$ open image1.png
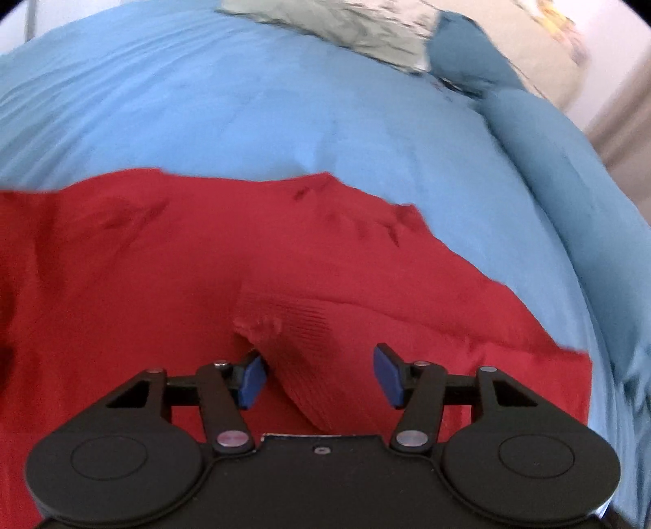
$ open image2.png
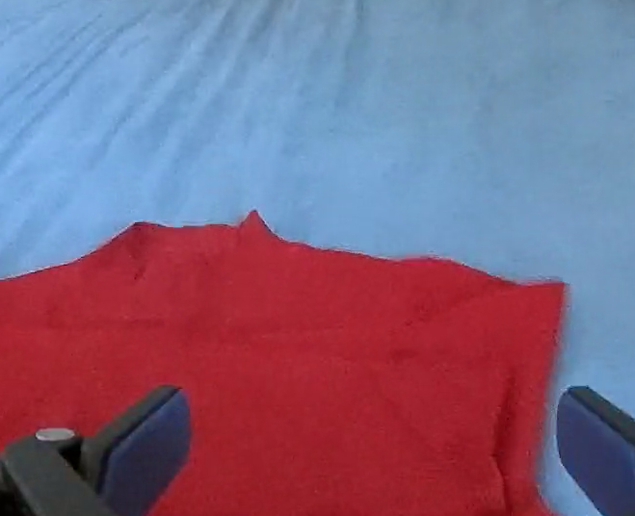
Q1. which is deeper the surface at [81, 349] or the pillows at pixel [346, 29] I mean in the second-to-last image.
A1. The pillows at pixel [346, 29].

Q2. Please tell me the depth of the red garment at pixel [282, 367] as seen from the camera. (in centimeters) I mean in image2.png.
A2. 39.3 cm.

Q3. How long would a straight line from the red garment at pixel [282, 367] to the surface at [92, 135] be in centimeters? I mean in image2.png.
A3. 43.3 cm.

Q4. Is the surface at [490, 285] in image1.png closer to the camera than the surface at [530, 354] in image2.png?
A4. Yes.

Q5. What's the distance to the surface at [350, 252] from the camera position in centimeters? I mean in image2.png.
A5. 47.7 cm.

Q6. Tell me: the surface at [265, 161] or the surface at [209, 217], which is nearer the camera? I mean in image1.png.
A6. The surface at [209, 217].

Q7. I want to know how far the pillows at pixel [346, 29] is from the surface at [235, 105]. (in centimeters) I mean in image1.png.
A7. 66.6 cm.

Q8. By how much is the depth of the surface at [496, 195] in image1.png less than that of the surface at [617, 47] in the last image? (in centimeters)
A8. 19.1 cm.

